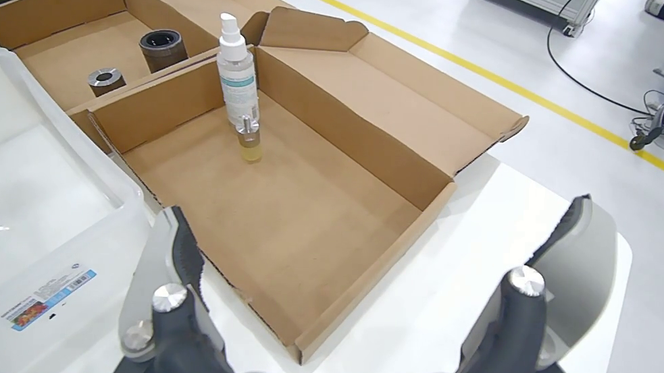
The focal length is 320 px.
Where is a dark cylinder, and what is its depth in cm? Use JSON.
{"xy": [161, 47], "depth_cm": 39.7}
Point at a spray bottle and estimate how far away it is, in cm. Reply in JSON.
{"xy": [237, 73], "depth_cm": 36.1}
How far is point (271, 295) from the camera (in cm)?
29.9
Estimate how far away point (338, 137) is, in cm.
41.8
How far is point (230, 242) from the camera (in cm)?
32.7
